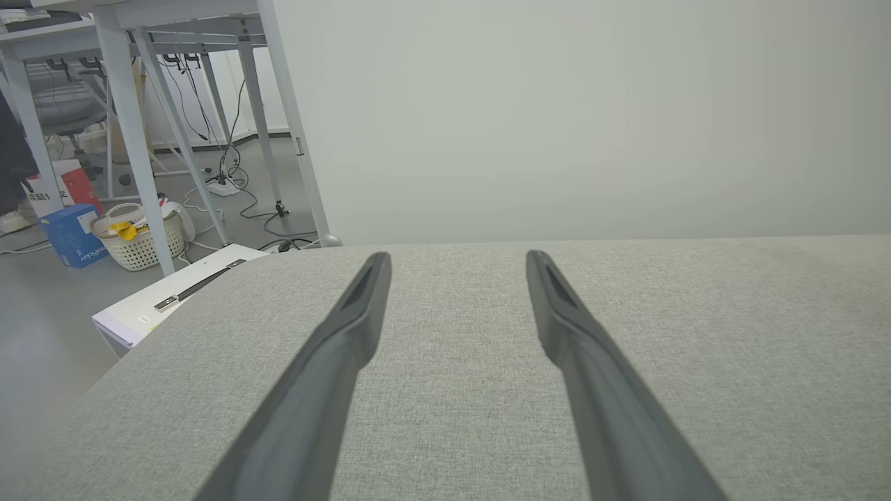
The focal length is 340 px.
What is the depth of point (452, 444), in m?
0.202
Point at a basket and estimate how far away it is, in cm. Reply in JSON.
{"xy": [134, 255], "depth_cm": 109.0}
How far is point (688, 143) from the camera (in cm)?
52.1
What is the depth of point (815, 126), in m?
0.503
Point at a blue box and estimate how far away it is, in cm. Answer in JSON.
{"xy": [79, 248], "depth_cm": 115.0}
